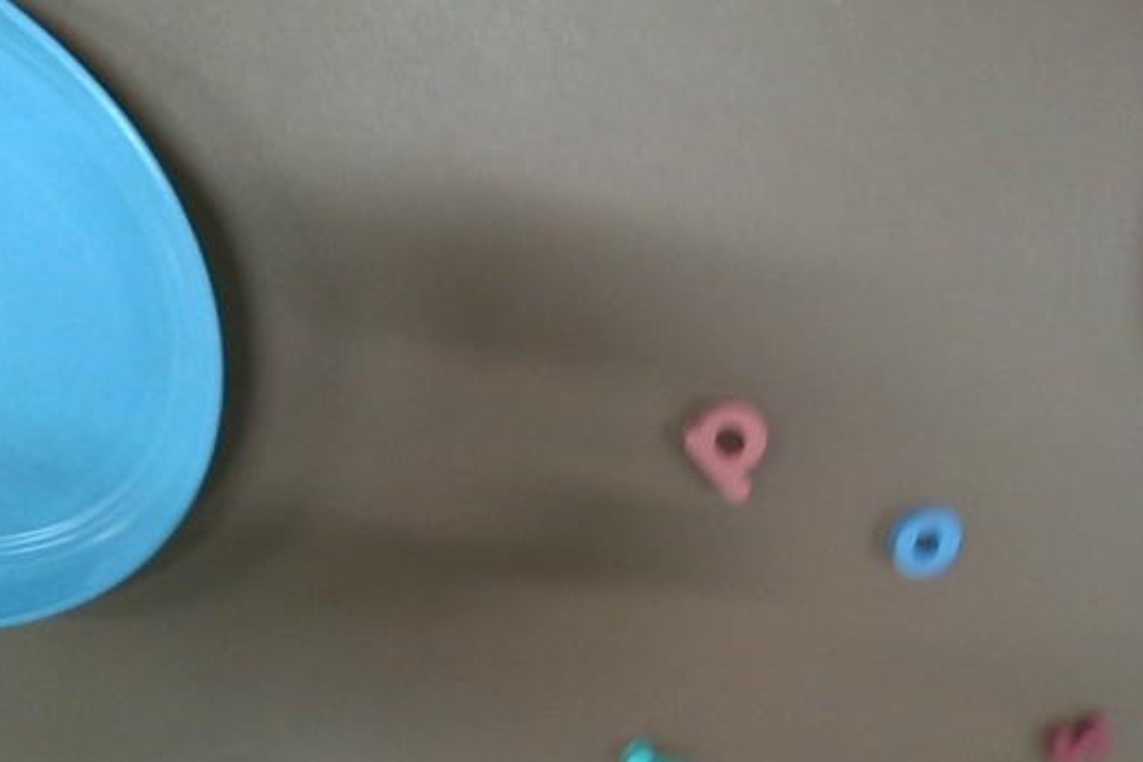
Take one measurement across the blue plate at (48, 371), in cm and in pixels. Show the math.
Physical span ≈ 16.9 cm
Edge pixels: (45, 35), (45, 615)
Span in the image = 615 − 35 = 580 px
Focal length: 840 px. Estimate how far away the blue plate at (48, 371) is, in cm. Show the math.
Distance from the camera = focal length × physical span ÷ span in the image = 840 × 16.9 ÷ 580 = 24.5 cm
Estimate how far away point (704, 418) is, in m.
0.287
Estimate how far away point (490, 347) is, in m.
0.273
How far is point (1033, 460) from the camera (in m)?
0.306
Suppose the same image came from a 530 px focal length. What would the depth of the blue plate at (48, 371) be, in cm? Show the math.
Distance from the camera = focal length × physical span ÷ span in the image = 530 × 16.9 ÷ 580 = 15.4 cm
